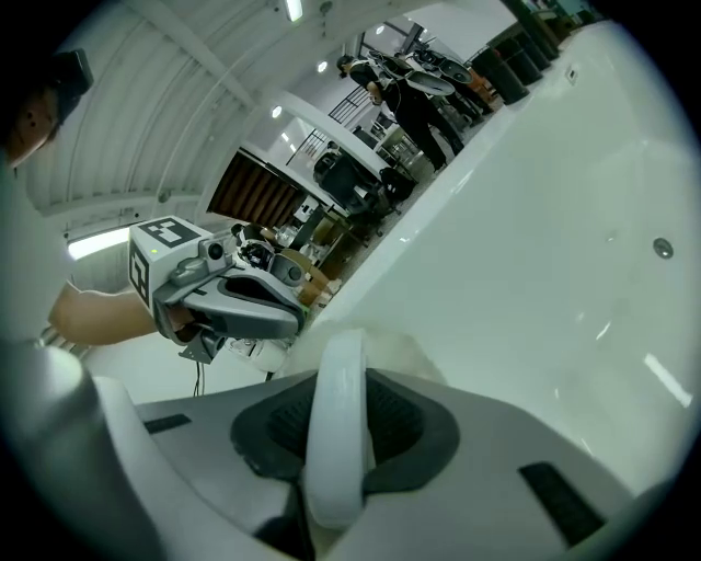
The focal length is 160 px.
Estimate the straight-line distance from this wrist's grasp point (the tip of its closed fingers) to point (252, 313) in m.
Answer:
0.08

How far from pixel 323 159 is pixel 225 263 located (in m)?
2.07

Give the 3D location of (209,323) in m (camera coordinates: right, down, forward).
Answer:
(-0.127, 0.031, 0.122)

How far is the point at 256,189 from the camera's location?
300.4 centimetres

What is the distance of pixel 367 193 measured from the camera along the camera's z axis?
6.251ft

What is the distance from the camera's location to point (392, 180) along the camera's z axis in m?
2.13

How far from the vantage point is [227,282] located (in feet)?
0.47

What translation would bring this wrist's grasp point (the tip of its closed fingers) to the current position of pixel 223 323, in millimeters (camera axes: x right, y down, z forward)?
(-99, -24, 11)

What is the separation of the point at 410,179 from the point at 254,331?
2.82m

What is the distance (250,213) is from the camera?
332.9cm

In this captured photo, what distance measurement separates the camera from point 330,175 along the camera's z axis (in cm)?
167.8

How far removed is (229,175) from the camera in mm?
2364

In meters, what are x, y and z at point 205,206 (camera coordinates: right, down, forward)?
(-2.608, -1.480, 2.240)

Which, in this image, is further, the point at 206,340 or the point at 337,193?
the point at 337,193

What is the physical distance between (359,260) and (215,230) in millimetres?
3614

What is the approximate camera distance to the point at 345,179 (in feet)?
5.79

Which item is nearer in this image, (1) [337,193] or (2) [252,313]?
(2) [252,313]

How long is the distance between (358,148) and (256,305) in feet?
9.47

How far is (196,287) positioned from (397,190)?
8.662 feet

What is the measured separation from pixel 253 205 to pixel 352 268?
289.0 cm

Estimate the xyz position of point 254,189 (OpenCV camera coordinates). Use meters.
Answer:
(-2.063, -2.150, 2.971)

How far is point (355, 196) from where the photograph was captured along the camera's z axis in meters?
1.88
